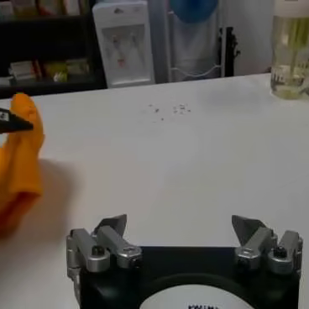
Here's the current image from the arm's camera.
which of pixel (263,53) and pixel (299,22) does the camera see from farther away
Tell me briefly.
Pixel (263,53), I'd say.
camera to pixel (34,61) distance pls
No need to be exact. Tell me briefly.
191 centimeters, roughly.
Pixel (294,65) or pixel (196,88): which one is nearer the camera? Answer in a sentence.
That's pixel (294,65).
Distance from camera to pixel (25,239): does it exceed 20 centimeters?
yes
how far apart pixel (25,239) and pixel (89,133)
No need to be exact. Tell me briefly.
approx 26 centimeters
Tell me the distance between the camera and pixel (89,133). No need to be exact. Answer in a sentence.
The camera is 56 centimeters from pixel (89,133).
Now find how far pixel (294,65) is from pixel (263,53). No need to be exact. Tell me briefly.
About 161 centimeters.
